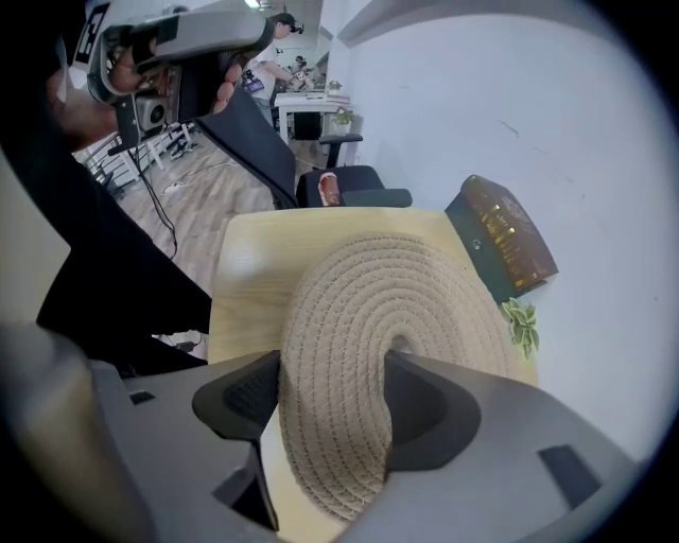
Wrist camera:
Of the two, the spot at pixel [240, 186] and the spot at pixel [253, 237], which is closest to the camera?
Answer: I'd say the spot at pixel [253, 237].
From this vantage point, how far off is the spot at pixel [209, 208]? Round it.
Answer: That's 117 cm.
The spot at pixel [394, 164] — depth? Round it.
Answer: 73 cm from the camera.
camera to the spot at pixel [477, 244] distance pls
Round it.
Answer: It's 25 cm away.
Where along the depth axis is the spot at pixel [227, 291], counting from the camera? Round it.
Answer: Its depth is about 20 cm.
